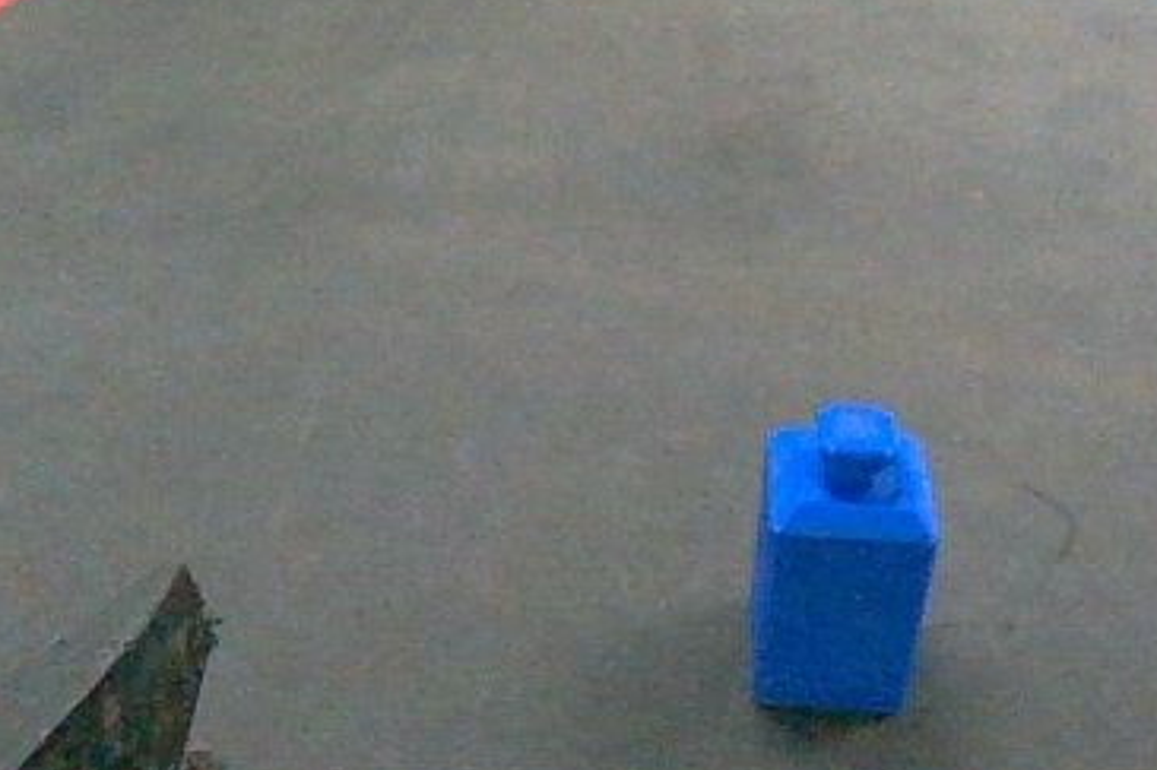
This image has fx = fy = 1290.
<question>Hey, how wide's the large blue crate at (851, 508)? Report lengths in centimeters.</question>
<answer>4.7 centimeters</answer>
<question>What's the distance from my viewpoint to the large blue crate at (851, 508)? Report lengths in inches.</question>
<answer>13.5 inches</answer>
